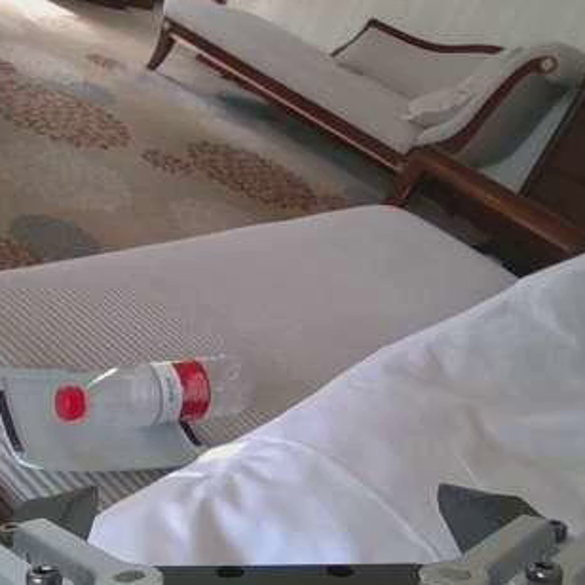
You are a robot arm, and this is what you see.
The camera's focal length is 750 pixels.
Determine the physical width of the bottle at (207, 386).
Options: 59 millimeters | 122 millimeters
59 millimeters
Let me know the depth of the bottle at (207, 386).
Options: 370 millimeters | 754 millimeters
754 millimeters
